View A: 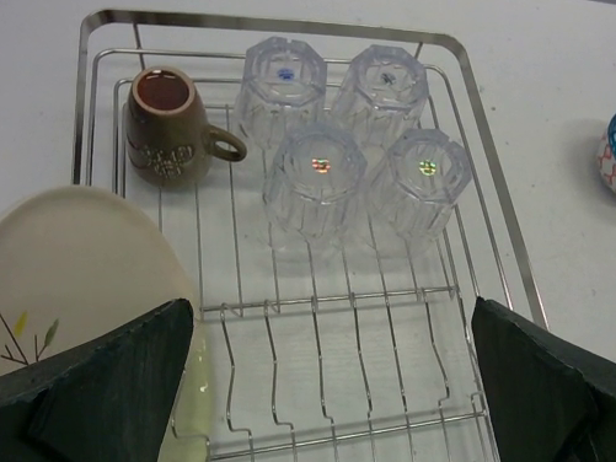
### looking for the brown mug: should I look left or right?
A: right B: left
B

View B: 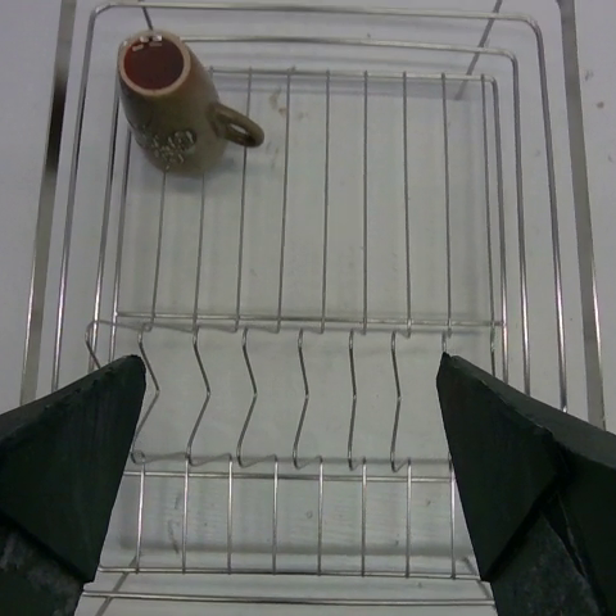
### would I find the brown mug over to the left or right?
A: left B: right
A

